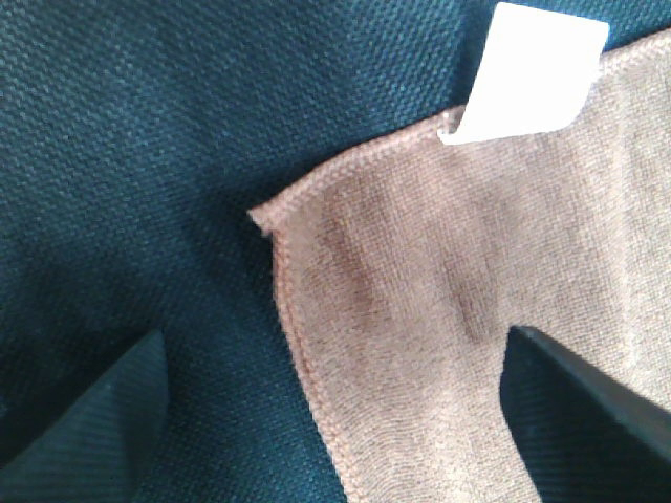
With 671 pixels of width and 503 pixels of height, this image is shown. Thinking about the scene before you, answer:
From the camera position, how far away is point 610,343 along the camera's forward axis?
136 mm

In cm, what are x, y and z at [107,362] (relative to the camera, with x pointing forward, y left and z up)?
(9.7, 4.2, -2.5)

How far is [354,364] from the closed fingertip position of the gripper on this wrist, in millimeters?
7

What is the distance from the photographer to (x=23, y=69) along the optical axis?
0.101 m

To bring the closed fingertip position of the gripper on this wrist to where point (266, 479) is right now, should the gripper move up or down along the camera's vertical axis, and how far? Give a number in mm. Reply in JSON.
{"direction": "down", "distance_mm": 29}

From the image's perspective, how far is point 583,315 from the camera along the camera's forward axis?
13.3 cm

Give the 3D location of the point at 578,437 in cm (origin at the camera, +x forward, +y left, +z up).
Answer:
(9.0, -4.2, -3.6)

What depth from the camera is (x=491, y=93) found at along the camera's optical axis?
118 millimetres

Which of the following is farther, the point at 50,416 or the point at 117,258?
the point at 117,258

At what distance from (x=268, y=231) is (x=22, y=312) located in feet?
0.176

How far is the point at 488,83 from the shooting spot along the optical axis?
116 millimetres

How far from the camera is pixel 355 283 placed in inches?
4.77

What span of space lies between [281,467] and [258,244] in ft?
0.181

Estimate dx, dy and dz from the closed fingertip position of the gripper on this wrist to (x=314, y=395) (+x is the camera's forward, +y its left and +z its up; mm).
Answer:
(3, 5, -8)

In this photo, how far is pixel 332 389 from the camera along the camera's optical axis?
125 mm

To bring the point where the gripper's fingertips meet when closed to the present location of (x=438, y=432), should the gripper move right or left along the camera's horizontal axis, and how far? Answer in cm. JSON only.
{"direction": "right", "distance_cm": 2.7}

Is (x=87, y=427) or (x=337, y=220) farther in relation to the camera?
(x=337, y=220)

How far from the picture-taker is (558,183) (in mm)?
126

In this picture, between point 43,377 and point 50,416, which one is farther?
point 43,377

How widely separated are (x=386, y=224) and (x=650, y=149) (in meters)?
0.069

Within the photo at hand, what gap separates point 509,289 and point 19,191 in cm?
11.1

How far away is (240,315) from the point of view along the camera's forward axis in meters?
0.118

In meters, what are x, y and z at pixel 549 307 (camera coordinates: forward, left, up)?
(0.130, -0.054, -0.020)

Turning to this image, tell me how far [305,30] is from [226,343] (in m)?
0.071

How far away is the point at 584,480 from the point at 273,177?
8.2cm
